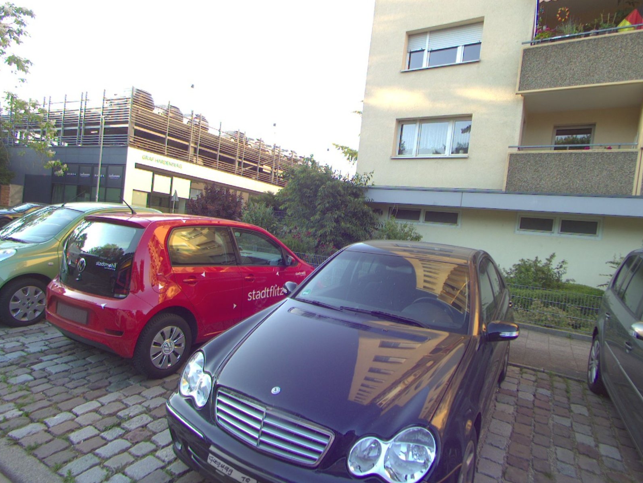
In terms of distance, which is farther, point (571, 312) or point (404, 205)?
point (404, 205)

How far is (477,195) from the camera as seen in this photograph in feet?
36.8

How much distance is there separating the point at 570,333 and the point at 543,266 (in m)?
4.59

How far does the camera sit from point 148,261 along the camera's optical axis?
11.6 feet

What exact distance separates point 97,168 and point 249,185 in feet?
43.0

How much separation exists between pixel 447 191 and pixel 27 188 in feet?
119

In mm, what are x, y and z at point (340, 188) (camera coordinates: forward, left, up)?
(12271, -574, 1554)

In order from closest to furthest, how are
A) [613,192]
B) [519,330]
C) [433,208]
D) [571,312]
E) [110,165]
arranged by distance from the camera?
[519,330]
[571,312]
[613,192]
[433,208]
[110,165]

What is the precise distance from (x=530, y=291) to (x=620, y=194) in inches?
147

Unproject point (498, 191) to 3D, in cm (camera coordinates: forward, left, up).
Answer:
(1103, -485, 130)

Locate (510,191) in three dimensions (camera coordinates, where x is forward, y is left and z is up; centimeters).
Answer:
(1107, -519, 132)

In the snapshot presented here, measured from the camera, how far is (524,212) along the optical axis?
36.7ft

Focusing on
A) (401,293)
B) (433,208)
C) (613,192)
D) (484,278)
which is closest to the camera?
(484,278)

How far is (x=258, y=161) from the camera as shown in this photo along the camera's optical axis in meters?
42.3

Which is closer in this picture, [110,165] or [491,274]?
[491,274]

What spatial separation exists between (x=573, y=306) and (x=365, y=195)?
262 inches

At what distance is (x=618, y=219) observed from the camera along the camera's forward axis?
1016cm

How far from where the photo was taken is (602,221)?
10366 mm

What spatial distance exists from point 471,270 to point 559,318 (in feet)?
18.4

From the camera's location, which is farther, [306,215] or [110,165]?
[110,165]

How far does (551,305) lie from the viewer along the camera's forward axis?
27.2ft

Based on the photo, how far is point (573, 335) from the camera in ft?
22.3

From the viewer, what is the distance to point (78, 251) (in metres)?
3.86
